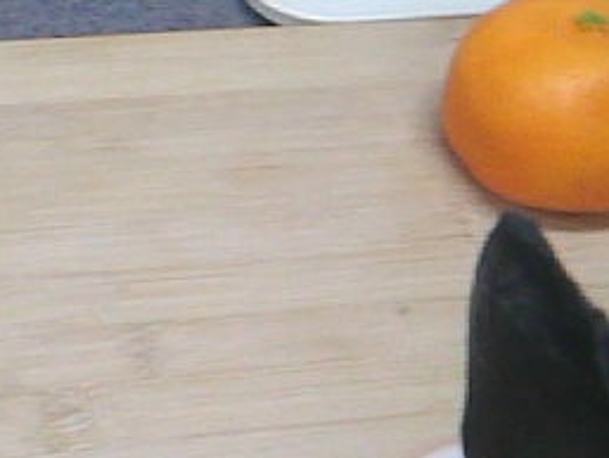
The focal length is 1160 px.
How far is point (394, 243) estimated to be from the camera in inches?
14.38

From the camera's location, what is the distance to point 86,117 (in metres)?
0.381

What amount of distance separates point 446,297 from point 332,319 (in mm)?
36

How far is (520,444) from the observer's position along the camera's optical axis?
0.106m

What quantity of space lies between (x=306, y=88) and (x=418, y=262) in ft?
0.262

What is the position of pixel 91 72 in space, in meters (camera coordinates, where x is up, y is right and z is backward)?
(0.054, -0.073, -0.396)

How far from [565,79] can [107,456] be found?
0.554 feet

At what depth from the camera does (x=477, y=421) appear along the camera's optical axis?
0.114 m

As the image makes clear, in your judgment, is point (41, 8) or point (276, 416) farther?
point (41, 8)

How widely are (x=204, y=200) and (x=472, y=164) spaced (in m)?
0.084

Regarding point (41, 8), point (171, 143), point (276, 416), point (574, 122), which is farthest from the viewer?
point (41, 8)

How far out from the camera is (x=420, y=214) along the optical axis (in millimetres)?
375

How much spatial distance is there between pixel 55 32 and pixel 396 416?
20.2 centimetres

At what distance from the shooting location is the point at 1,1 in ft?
1.442

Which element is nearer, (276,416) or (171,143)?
(276,416)

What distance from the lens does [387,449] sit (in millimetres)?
316

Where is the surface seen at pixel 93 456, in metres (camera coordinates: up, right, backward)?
(-0.058, -0.054, -0.300)

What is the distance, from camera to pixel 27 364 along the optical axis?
0.314 meters

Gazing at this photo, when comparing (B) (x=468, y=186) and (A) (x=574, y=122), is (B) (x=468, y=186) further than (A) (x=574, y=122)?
Yes

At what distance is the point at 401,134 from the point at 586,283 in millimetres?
76

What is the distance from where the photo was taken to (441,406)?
32.8cm

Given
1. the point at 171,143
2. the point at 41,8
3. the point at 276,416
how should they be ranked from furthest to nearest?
the point at 41,8 → the point at 171,143 → the point at 276,416

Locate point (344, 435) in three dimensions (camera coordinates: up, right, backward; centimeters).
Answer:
(-5.3, 1.0, -31.7)
